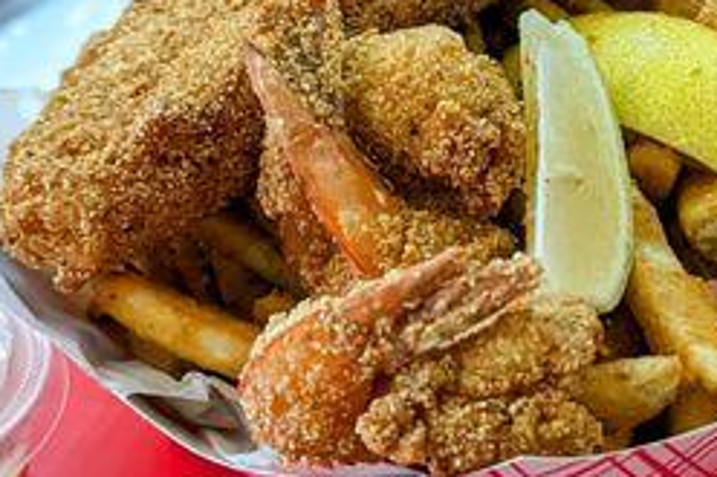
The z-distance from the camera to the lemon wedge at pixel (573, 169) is 0.40 m.
